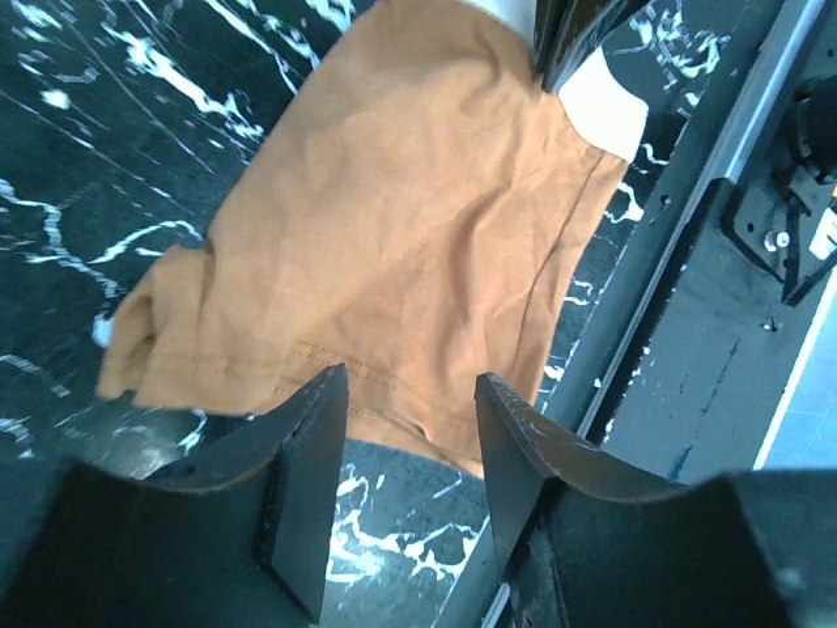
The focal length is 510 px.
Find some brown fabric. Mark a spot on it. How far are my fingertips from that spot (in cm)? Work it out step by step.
Where the fingertips would meet: pixel (413, 385), depth ≈ 14.9 cm
Brown fabric: pixel (399, 238), depth ≈ 21.3 cm
Ahead = object depth − fingertip depth = 21.3 − 14.9 = 6.4 cm
Right of the fingertips ≈ -0.7 cm
Down from the fingertips ≈ -5.3 cm
Straight-line distance = √(ahead² + right² + down²) = √(6.4² + (-0.7)² + (-5.3)²) = 8.3 cm
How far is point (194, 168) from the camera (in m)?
0.207
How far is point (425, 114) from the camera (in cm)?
20.0
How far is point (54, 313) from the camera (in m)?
0.191
